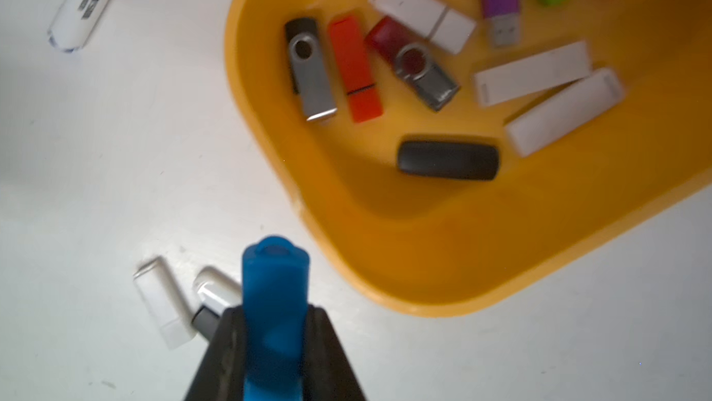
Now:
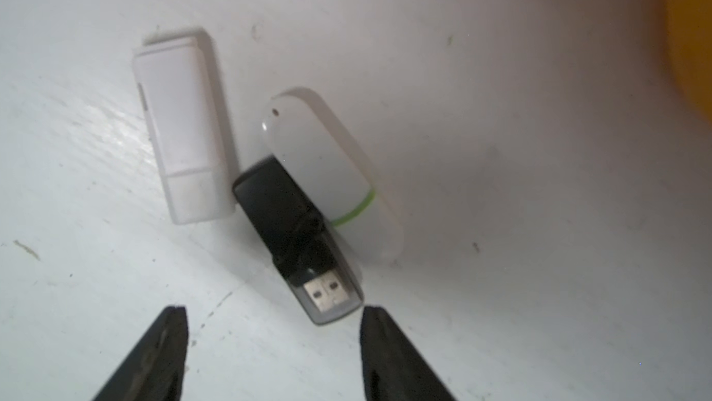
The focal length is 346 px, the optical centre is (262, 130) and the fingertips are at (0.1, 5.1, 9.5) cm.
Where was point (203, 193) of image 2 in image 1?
[178, 331]
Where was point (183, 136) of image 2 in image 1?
[163, 307]
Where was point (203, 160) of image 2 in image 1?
[174, 315]
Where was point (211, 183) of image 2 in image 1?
[181, 325]
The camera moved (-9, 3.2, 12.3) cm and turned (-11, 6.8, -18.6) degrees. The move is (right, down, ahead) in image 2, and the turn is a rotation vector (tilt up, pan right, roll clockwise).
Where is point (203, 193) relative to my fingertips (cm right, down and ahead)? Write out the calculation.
Same point in image 1: (178, 331)
Lens distortion: small
Corrected for the turn = (178, 331) rotated by (11, -6.8, 18.6) degrees = (94, 217)
Shift in x = 94 − 203 = -109 px
Pixels from centre = 94 − 262 = -168 px
Depth = (focal length × move right − pixels from centre × move ahead) / shift = (346 × (-9) − (-168) × 12.3) / (-109) = (-3114 − (-2066.4)) / (-109) = -1047.6 / (-109) = 9.6 cm
Right of the camera = (x − centre x) × depth / focal length = (203 − 262) × 9.6 / 346 = -1.6 cm
Down from the camera = (y − centre y) × depth / focal length = (193 − 130) × 9.6 / 346 = 1.7 cm
Offset = (right, down, depth) − fingertips = (-1.6, 1.7, 9.6) − (0.1, 5.1, 9.5) = (-1.7, -3.4, 0.1) cm
Is that point where the fingertips would close? no
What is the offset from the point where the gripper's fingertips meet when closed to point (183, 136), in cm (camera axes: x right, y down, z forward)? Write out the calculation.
Same point in image 1: (163, 307)
Lens distortion: small
Corrected for the turn = (163, 307) rotated by (11, -6.8, 18.6) degrees = (85, 192)
Shift in x = 85 − 183 = -98 px
Pixels from centre = 85 − 262 = -177 px
Depth = (focal length × move right − pixels from centre × move ahead) / shift = (346 × (-9) − (-177) × 12.3) / (-98) = (-3114 − (-2177.1)) / (-98) = -936.9 / (-98) = 9.6 cm
Right of the camera = (x − centre x) × depth / focal length = (183 − 262) × 9.6 / 346 = -2.2 cm
Down from the camera = (y − centre y) × depth / focal length = (136 − 130) × 9.6 / 346 = 0.2 cm
Offset = (right, down, depth) − fingertips = (-2.2, 0.2, 9.6) − (0.1, 5.1, 9.5) = (-2.3, -4.9, 0.1) cm
Is that point where the fingertips would close? no
